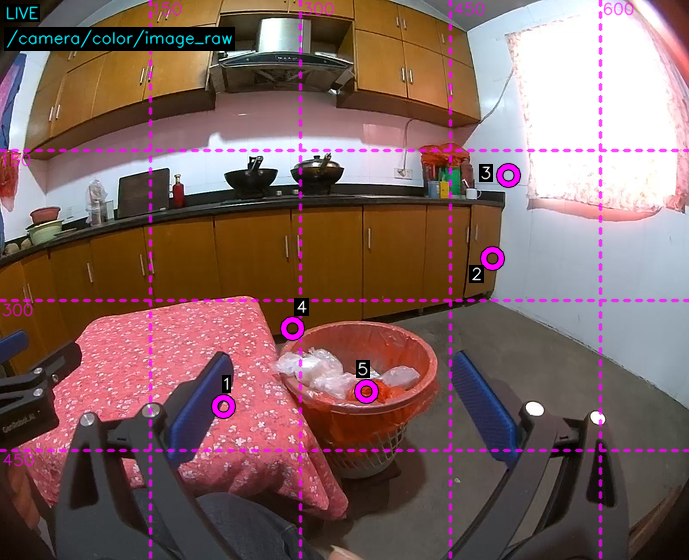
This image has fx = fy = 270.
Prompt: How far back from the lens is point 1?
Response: about 321 mm

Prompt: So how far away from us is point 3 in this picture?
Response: about 1577 mm

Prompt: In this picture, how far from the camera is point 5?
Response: about 359 mm

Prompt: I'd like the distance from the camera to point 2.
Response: about 1780 mm

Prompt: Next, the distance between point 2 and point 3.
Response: about 652 mm

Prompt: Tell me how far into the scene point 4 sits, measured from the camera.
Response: about 1415 mm

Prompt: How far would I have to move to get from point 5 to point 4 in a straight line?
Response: about 1105 mm

